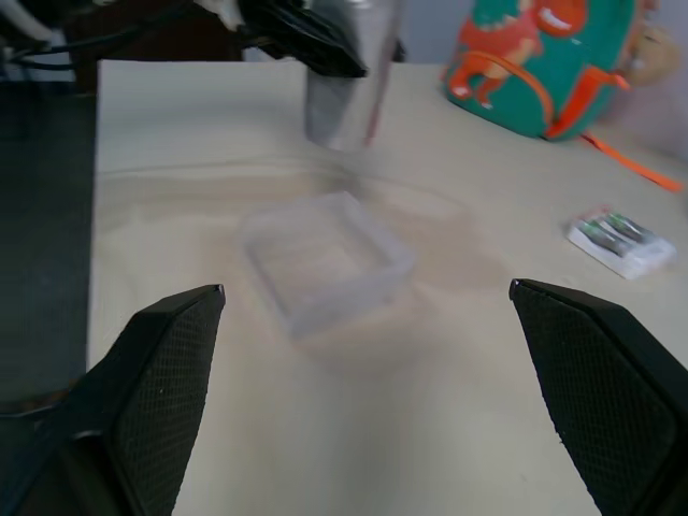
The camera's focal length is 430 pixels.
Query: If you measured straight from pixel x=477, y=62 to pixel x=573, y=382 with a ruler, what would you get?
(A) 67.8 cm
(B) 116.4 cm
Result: A
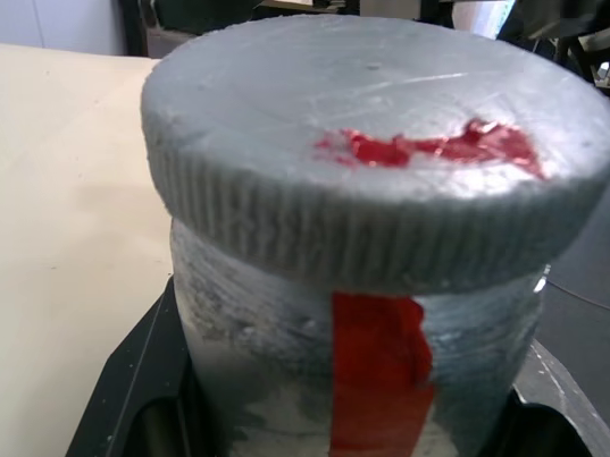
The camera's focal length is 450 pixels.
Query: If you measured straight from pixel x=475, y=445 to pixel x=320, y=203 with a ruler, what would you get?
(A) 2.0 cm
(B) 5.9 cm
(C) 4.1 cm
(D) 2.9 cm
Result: C
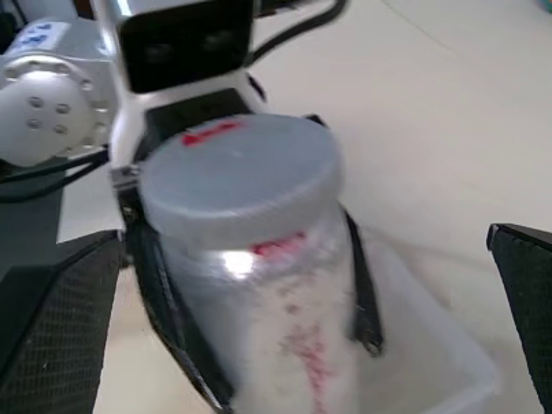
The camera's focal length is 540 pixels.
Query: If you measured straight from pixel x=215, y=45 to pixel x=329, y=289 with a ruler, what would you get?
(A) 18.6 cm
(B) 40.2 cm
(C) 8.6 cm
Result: C
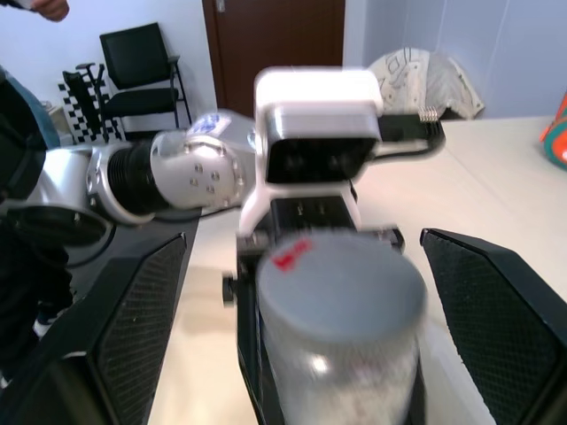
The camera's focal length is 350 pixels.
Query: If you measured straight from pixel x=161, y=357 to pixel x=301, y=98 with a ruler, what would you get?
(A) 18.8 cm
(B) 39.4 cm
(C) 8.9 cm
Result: C
